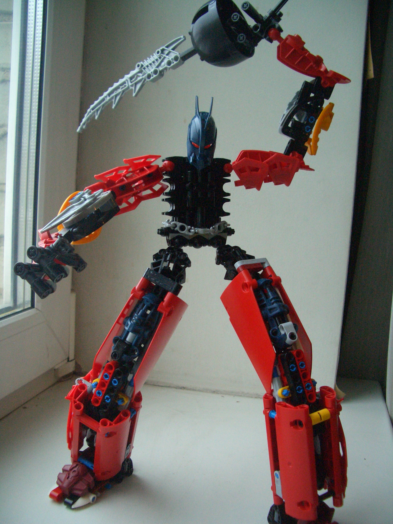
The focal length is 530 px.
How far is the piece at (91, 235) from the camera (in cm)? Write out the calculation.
Opposite edges: (66, 197), (89, 242)
Real size ≈ 3.9 cm
Apparent size = √((89 - 66)² + (242 - 197)²) = 51 px
Depth = focal length × real size / apparent size = 530 × 3.9 / 51 = 40.5 cm
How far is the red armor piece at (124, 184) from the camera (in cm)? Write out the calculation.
Opposite edges: (92, 192), (160, 156)
Real size ≈ 6.4 cm
Apparent size = √((160 - 92)² + (192 - 156)²) = 77 px
Depth = focal length × real size / apparent size = 530 × 6.4 / 77 = 44.1 cm
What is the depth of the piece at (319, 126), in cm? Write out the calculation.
Opposite edges: (333, 103), (308, 153)
Real size ≈ 4.5 cm
Apparent size = √((333 - 308)² + (153 - 103)²) = 56 px
Depth = focal length × real size / apparent size = 530 × 4.5 / 56 = 42.6 cm
